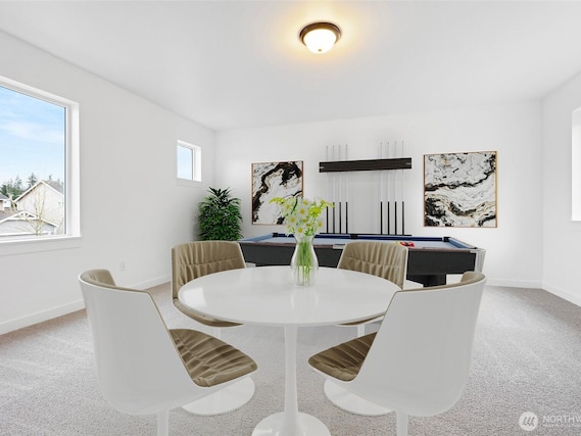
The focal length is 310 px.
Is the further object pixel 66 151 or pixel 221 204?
pixel 221 204

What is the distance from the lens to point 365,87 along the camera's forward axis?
3825 mm

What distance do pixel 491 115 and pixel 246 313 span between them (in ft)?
16.0

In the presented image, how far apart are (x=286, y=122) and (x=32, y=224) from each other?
12.3ft

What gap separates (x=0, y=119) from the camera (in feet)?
9.17

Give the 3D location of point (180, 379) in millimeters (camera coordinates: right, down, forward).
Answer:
(-357, 522, 1009)

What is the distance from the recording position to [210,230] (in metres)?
5.10

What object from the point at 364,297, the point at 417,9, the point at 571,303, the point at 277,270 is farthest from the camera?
the point at 571,303

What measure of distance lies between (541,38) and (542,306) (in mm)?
2699

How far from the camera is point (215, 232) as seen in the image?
505 cm

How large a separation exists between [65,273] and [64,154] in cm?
126

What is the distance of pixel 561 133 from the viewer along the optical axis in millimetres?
3905

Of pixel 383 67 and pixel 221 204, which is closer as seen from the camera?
pixel 383 67

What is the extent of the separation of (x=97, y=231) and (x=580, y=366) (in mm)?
4491

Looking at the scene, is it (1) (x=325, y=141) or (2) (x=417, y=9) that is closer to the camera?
(2) (x=417, y=9)

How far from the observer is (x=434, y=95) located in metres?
4.11

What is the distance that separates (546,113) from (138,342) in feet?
17.6

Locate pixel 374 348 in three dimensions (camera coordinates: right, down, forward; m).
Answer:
(0.27, 0.42, 1.00)

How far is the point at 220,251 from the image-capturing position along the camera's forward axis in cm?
233

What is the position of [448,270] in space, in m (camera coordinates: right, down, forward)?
(1.39, 0.46, 2.78)

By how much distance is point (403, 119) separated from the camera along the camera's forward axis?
4.89m

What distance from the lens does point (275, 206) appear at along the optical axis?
5.58 meters

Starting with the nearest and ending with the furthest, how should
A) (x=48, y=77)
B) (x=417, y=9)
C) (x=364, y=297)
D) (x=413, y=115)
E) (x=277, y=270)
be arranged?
(x=364, y=297) → (x=277, y=270) → (x=417, y=9) → (x=48, y=77) → (x=413, y=115)
